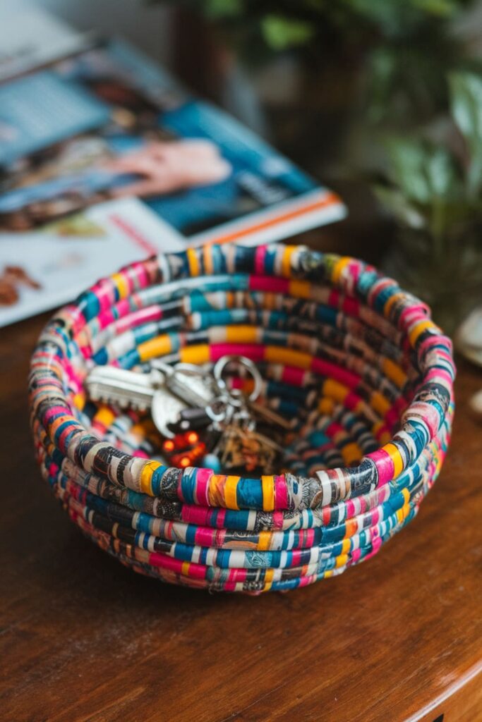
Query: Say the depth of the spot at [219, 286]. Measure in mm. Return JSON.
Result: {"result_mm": 598}
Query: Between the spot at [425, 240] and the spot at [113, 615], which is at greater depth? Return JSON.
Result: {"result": "spot at [425, 240]"}
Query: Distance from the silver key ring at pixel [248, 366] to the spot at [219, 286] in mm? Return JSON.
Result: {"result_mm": 41}
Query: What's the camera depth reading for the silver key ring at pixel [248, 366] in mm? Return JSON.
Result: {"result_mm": 613}
